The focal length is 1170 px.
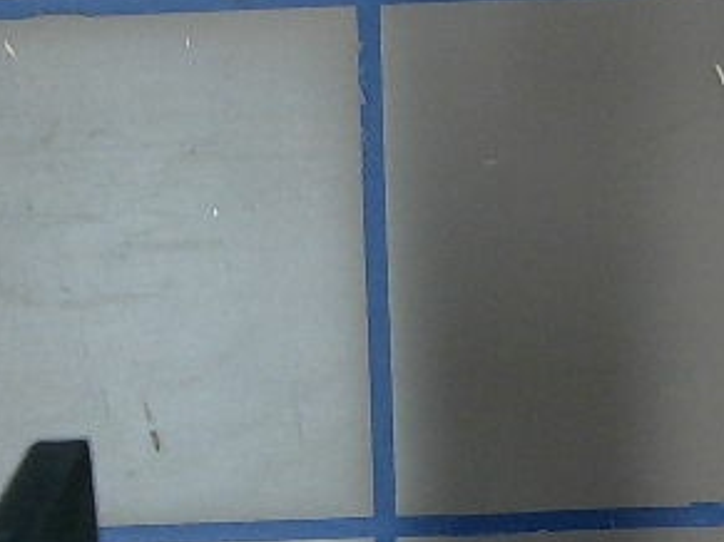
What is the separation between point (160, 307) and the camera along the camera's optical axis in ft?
1.663

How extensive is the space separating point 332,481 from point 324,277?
0.092 meters

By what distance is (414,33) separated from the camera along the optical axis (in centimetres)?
48.0

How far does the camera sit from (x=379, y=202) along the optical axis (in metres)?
0.496

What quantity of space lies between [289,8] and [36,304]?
6.65 inches

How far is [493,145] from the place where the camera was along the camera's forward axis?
0.491 metres

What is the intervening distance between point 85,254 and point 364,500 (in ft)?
0.536

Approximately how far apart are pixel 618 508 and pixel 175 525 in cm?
19.7

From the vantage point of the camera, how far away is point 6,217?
49.9 centimetres

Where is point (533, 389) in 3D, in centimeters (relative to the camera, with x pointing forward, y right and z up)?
(51.4, 7.5, -5.1)

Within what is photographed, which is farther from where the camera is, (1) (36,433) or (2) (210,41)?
(1) (36,433)

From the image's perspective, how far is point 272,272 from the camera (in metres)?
0.503

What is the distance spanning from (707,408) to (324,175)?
0.196 metres

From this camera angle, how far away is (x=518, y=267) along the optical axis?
502mm

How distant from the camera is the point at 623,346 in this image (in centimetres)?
51.0

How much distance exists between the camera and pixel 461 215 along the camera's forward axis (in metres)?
0.497

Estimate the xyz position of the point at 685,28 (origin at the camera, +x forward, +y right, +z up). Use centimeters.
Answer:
(47.9, 13.5, 10.1)

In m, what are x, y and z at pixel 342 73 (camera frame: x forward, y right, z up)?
(0.484, -0.008, 0.083)

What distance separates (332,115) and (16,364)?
176 mm

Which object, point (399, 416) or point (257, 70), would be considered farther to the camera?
point (399, 416)
